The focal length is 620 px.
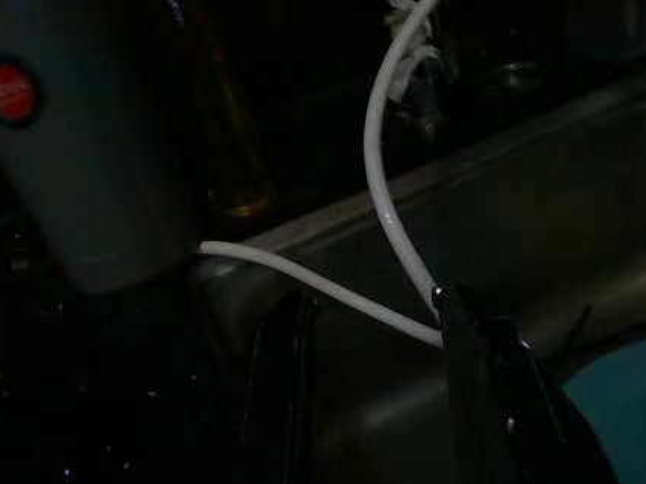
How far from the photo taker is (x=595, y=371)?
501mm

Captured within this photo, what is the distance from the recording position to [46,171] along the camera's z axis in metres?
0.412

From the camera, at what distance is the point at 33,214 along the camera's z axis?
0.442 meters

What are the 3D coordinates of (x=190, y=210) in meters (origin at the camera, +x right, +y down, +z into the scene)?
(-0.105, -0.026, 0.485)

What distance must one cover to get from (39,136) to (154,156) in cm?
7.6

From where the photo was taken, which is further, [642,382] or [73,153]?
[642,382]

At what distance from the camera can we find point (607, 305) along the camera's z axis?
62.0cm

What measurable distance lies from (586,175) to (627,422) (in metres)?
0.233

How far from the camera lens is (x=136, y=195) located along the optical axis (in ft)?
1.424

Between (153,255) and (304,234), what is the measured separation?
12.7cm

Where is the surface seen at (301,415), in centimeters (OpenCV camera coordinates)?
(-0.3, 2.1, 7.6)

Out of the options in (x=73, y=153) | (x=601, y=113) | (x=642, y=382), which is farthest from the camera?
(x=601, y=113)

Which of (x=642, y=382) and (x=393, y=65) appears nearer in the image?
(x=393, y=65)

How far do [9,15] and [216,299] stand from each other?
23.6 centimetres

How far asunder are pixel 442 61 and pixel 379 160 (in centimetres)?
18.0

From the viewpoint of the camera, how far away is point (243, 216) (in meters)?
0.528

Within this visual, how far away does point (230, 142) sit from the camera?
504 mm

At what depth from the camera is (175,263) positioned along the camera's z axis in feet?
1.542

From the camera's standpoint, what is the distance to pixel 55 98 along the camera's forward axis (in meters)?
0.388

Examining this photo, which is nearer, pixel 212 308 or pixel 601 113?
pixel 212 308

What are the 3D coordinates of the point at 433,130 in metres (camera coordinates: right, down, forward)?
(0.106, -0.108, 0.582)

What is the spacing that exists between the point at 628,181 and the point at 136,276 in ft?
1.535

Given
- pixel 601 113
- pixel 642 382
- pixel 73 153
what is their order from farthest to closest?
pixel 601 113 > pixel 642 382 > pixel 73 153
